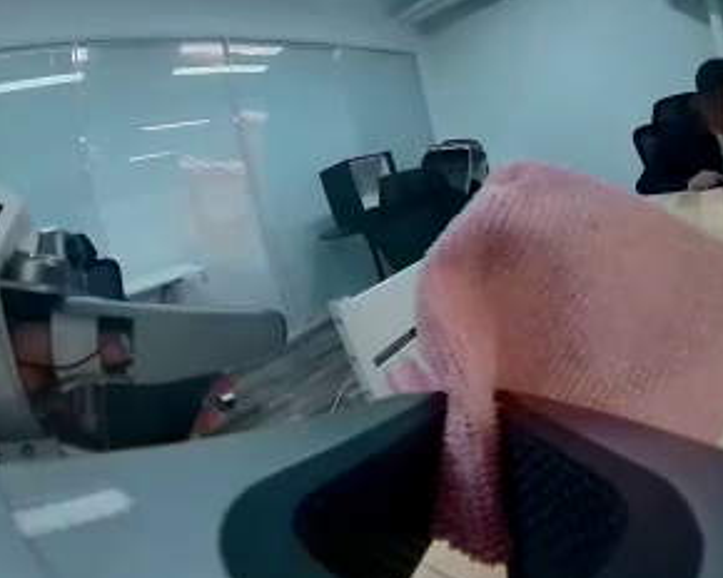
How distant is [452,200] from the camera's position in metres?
1.69

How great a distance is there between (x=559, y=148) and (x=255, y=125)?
2.83m

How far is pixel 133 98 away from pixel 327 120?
1.63 m

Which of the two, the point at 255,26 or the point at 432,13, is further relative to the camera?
the point at 432,13

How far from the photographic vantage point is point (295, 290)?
10.452ft

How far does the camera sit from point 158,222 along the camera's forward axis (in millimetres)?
2543

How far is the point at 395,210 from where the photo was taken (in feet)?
5.57

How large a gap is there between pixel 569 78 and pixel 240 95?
2.98m

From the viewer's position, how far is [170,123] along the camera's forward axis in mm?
2514

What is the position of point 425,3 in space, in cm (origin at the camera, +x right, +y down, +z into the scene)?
(50.4, -295.8, 317.6)

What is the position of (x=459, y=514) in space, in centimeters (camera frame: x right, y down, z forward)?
(2.3, 6.2, 9.6)

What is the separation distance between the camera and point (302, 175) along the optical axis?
10.437 ft

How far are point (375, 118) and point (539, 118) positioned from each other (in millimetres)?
1720

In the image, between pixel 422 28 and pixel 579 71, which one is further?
pixel 422 28

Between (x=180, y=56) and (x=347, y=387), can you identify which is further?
(x=180, y=56)

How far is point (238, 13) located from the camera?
8.534 ft

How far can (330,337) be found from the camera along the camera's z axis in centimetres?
290.7

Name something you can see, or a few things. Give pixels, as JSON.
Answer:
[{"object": "cloth", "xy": [599, 297]}]
